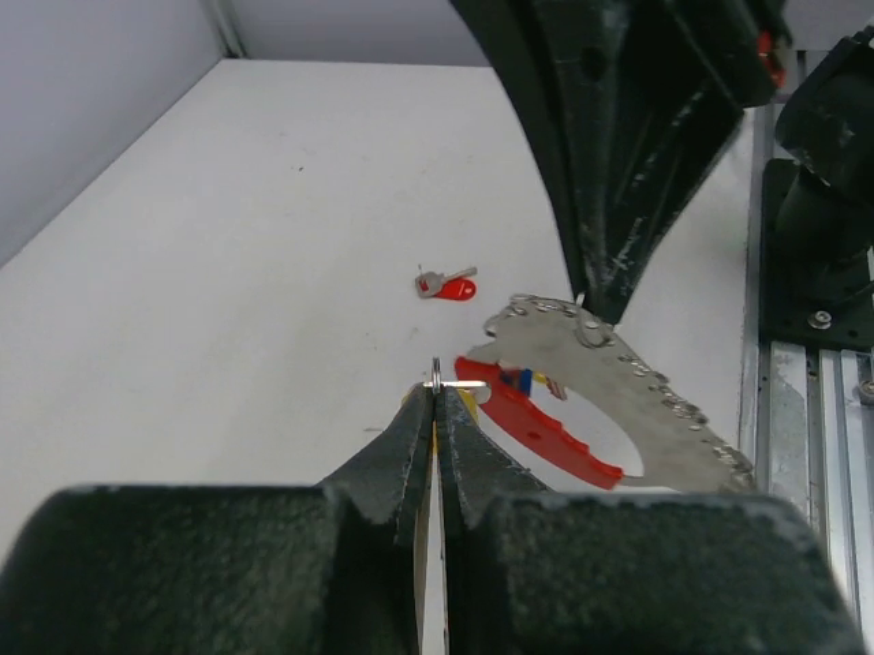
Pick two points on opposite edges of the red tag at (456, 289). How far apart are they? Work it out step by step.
Physical size ≈ 2.8 cm
Endpoints: (441, 289), (475, 289)
Apparent size = 475 - 441 = 34 px
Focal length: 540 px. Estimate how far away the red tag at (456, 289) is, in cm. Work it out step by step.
Depth = focal length * physical size / apparent size = 540 * 2.8 / 34 = 44.5 cm
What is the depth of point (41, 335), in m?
0.487
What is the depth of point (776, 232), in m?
0.416
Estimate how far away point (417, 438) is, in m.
0.103
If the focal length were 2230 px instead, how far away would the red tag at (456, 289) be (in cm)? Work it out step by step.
Depth = focal length * physical size / apparent size = 2230 * 2.8 / 34 = 183.6 cm
